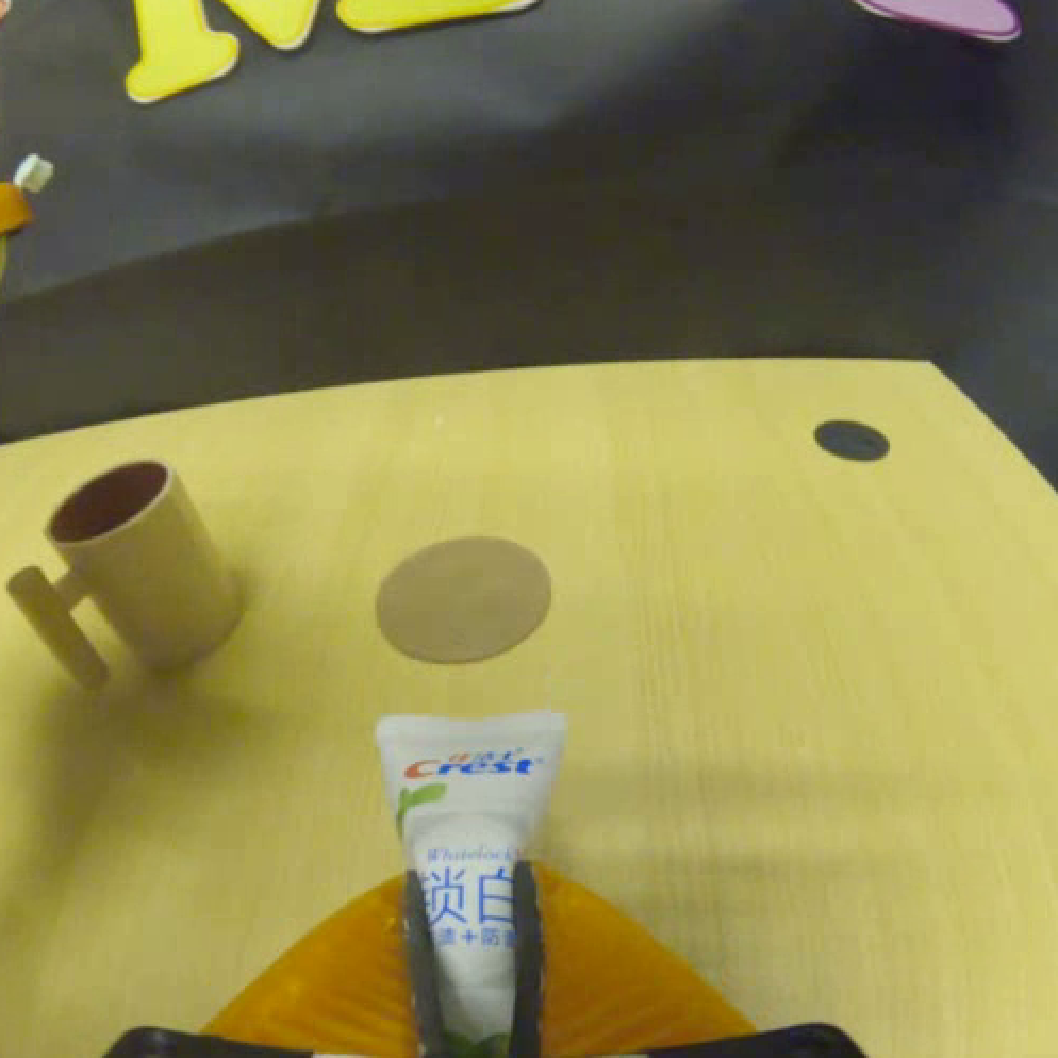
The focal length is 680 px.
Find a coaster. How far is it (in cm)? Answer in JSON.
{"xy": [469, 588], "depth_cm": 35.9}
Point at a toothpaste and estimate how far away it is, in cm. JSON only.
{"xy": [469, 769], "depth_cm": 16.0}
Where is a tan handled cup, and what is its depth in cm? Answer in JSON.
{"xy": [128, 531], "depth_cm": 28.6}
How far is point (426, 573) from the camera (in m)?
0.372
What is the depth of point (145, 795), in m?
0.282
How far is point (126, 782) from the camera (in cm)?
28.8
